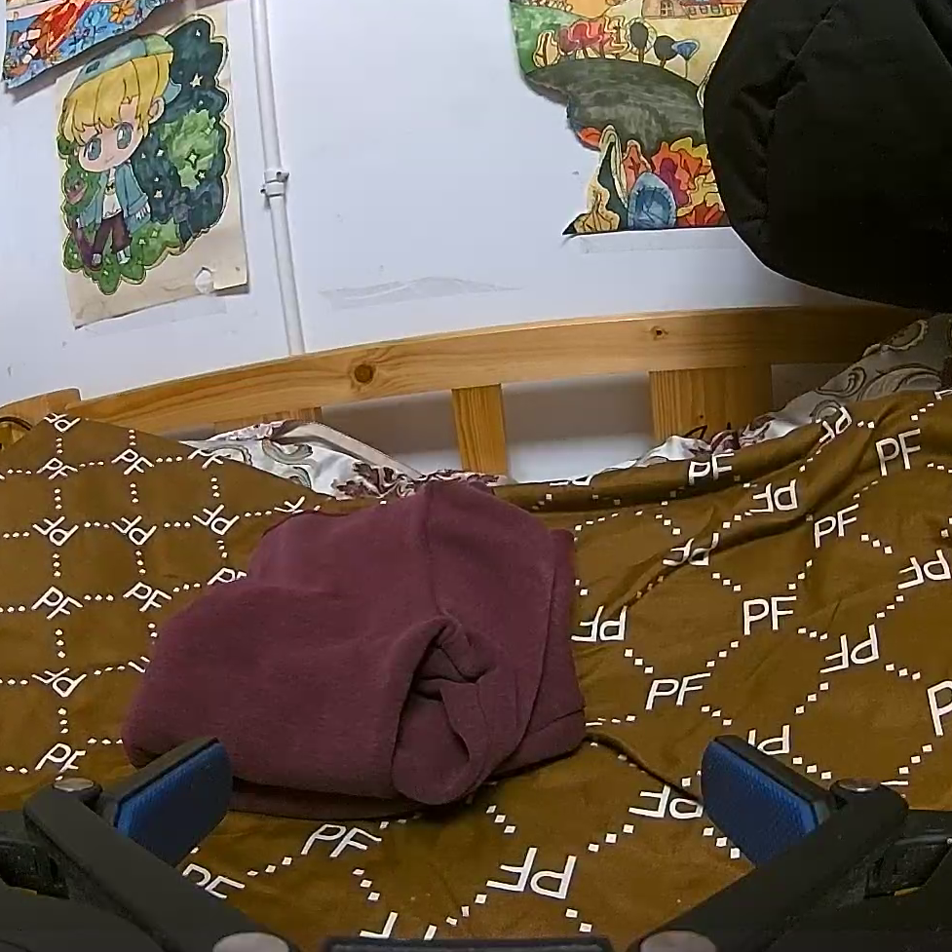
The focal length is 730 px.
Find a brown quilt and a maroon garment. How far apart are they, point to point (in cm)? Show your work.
Brown quilt: at (909, 590), depth ≈ 34.9 cm
Maroon garment: at (385, 657), depth ≈ 34.0 cm
Difference in the image plane ≈ 28.3 cm
Depth difference = 34.9 - 34.0 = 0.9 cm
Straight-line distance = √(difference in the image plane² + depth difference²) = √(28.3² + 0.9²) = 28.3 cm
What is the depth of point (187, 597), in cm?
53.7
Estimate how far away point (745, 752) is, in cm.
11.9
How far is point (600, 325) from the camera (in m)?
0.640
